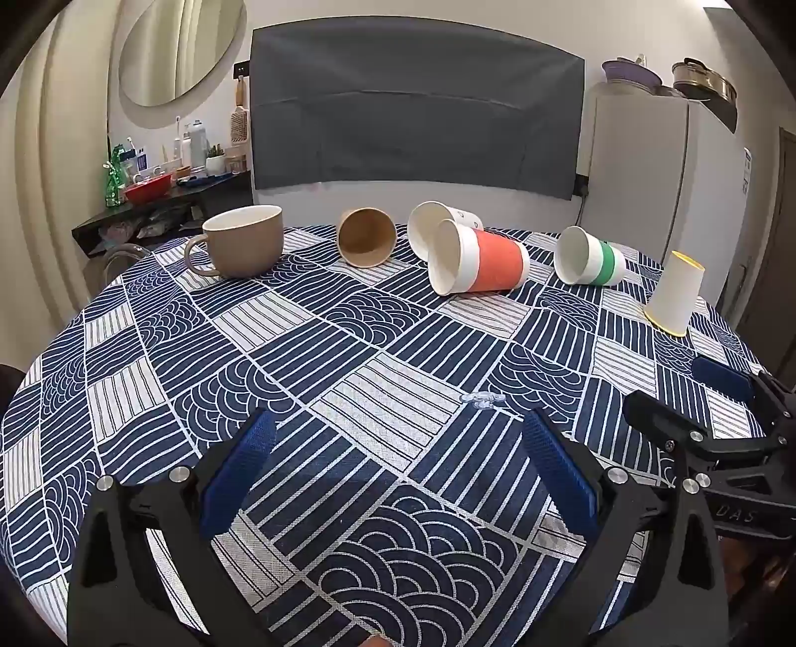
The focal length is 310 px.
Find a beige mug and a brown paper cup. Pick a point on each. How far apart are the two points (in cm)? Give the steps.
Beige mug: at (244, 241), depth: about 28.6 cm
Brown paper cup: at (367, 238), depth: about 36.2 cm
Offset across the image: about 12.6 cm
Depth offset = 36.2 - 28.6 = 7.6 cm
Distance = sqrt(offset across the image^2 + depth offset^2) = sqrt(12.6^2 + 7.6^2) = 14.7 cm
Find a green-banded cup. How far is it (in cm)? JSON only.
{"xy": [589, 257], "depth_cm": 30.2}
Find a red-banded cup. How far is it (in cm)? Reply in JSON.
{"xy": [480, 264], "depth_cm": 26.6}
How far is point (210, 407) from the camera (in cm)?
17.0
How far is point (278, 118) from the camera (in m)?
0.769
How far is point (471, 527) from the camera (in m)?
0.120
